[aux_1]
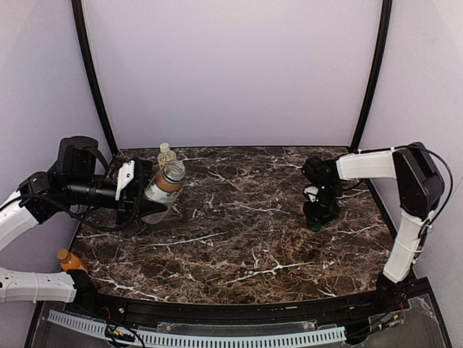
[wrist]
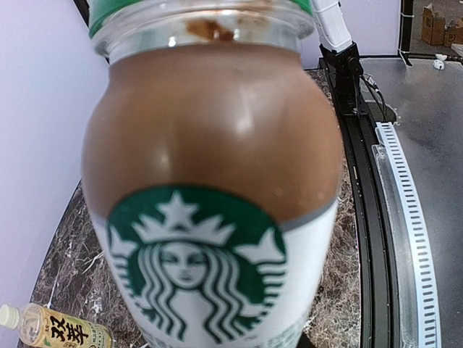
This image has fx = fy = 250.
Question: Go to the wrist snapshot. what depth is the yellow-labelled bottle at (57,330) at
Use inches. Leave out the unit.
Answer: 9.3

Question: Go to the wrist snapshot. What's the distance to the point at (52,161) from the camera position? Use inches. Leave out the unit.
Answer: 23.0

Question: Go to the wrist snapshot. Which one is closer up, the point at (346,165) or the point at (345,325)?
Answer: point at (345,325)

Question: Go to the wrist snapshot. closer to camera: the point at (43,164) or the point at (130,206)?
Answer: point at (130,206)

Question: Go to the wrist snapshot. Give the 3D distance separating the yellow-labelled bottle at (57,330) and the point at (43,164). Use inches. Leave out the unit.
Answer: 18.9

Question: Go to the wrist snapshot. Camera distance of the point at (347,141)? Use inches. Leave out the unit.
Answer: 18.6

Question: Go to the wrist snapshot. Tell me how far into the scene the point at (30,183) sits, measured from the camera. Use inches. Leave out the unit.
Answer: 20.1

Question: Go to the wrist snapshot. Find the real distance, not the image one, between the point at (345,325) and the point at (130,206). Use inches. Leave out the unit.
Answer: 14.0

